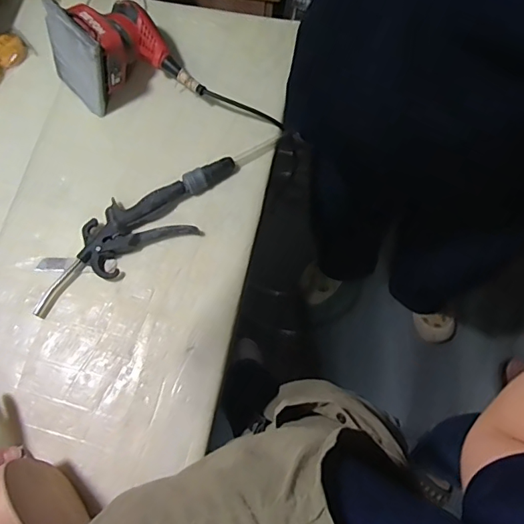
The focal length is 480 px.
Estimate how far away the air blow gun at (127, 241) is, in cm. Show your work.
Edges: (33, 313), (233, 158)
Actual size ≈ 32.9 cm
Apparent size = √((233 - 33)² + (313 - 158)²) = 253 px
Depth = focal length · actual size / apparent size = 480 · 32.9 / 253 = 62.4 cm
